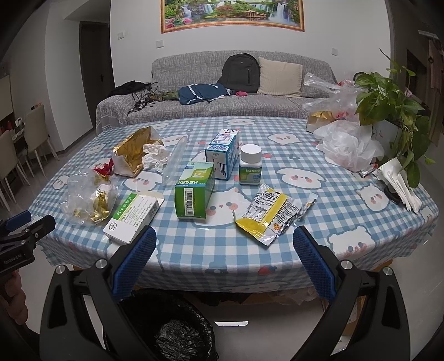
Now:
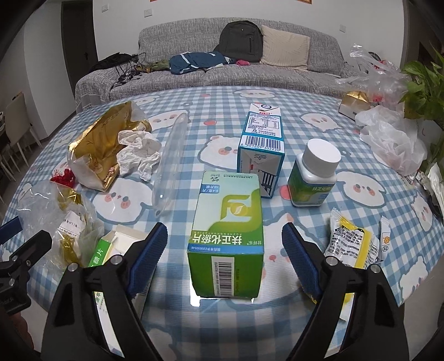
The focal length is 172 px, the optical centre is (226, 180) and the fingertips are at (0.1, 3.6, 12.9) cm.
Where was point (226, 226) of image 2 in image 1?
[192, 178]
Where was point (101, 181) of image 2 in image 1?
[132, 171]
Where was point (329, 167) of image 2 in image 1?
[253, 157]
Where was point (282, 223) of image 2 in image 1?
[230, 192]
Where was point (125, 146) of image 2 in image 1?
[147, 153]
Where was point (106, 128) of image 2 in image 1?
[135, 142]
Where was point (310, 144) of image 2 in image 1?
[242, 146]
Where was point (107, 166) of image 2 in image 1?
[135, 164]
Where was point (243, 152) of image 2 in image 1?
[207, 152]
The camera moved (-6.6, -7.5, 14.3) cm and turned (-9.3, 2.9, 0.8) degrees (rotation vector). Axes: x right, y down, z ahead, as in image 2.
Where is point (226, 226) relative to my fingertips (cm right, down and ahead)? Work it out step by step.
Same point in image 1: (192, 178)
Lens distortion: small
Corrected for the turn = (192, 178) rotated by (9.3, -2.9, -0.8) degrees = (182, 150)
Parallax in y = 150 - 226 = -76 px
Pixels from centre = 150 - 180 = -30 px
Depth = (focal length * move down - pixels from centre * move ahead) / parallax = (172 * (-7.5) - (-30) * 14.3) / (-76) = (-1290 - (-429)) / (-76) = -861 / (-76) = 11.3 cm
Right of the camera = (x - centre x) * depth / focal length = (226 - 226) * 11.3 / 172 = 0.0 cm
Down from the camera = (y - centre y) * depth / focal length = (226 - 180) * 11.3 / 172 = 3.0 cm
Offset = (right, down, depth) - fingertips = (0.0, 3.0, 11.3) - (0.1, 3.6, 12.9) = (-0.1, -0.6, -1.6) cm
Is that point where the fingertips would close? yes
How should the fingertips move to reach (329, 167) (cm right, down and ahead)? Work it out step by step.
Same point in image 1: (253, 157)
Lens distortion: too large to triangulate
Depth: about 13.5 cm
Right of the camera: about 9.3 cm
Down from the camera: about -1.2 cm
Offset = (right, down, depth) - fingertips = (9.3, -1.2, 13.5) - (0.1, 3.6, 12.9) = (9.2, -4.8, 0.6) cm
Is that point where the fingertips would close? no
